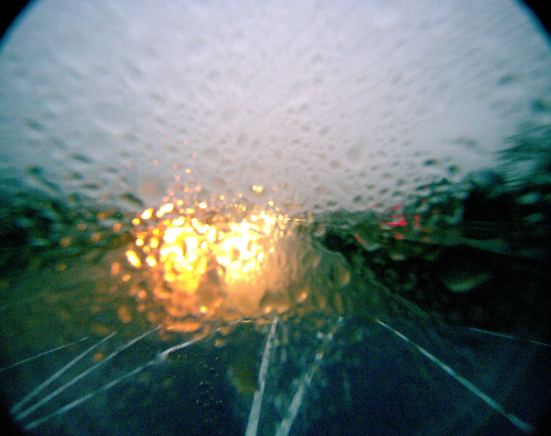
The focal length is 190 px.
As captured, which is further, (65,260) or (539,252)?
(65,260)

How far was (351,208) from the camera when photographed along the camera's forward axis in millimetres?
49070

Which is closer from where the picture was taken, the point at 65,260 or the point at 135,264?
the point at 135,264

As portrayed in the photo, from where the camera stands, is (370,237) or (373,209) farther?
(373,209)

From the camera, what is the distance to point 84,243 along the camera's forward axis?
35.2 feet

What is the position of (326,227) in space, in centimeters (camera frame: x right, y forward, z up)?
(394, 1525, -54)

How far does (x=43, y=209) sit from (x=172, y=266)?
43.5m

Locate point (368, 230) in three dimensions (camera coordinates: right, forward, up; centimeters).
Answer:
(358, 751, -39)

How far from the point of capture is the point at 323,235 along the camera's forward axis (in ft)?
53.4

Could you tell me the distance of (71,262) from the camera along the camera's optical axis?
8.60 meters

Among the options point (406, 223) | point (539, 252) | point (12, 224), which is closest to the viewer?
point (539, 252)

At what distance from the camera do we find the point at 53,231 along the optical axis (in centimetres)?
3564

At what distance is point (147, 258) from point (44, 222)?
157ft

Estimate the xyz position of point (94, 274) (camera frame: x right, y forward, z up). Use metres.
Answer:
(-6.09, 6.45, -1.82)

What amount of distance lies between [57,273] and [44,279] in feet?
2.81

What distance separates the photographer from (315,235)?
15677mm

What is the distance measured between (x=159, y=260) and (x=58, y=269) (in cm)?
333

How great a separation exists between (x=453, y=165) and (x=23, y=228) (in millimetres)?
45778

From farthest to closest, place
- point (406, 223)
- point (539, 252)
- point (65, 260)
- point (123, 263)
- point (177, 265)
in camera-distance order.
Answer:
point (406, 223)
point (65, 260)
point (123, 263)
point (177, 265)
point (539, 252)

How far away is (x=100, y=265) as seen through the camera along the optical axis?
782 cm

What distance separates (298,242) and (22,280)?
11.2 metres

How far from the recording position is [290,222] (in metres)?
49.7

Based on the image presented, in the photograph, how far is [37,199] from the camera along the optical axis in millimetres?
34086
